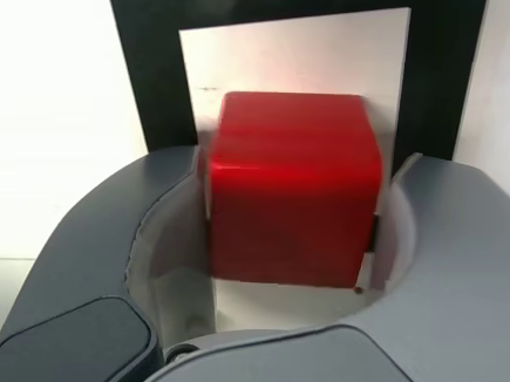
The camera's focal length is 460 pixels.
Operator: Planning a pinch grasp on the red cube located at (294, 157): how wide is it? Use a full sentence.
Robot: For the red cube located at (294, 157), the width is 3.9 centimetres.
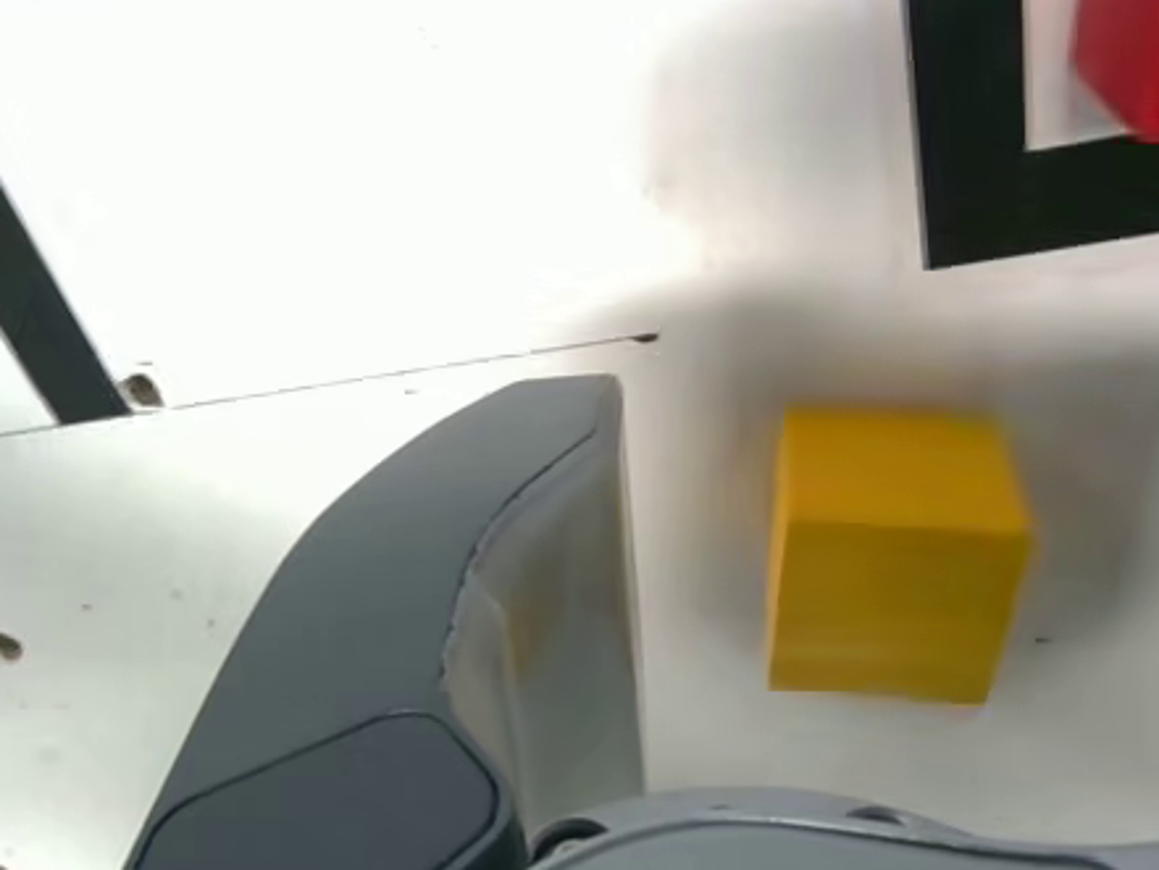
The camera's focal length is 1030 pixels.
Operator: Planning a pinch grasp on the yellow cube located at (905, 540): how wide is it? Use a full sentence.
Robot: For the yellow cube located at (905, 540), the width is 4.2 centimetres.
